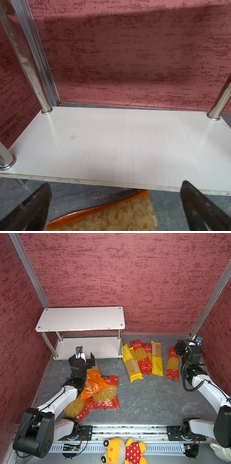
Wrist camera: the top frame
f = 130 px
The orange macaroni bag at pixel (112, 216): lateral and vertical shift needed to align the TCP? Use a full sentence. Centering the claw on the orange macaroni bag at pixel (112, 216) means moving it 0.004 meters to the left and 0.144 meters down.
How far to go forward till I'm level with the orange macaroni bag at pixel (112, 216)? Use a full sentence. Only counting the approach direction, the orange macaroni bag at pixel (112, 216) is forward of the fingertip plane by 0.058 meters.
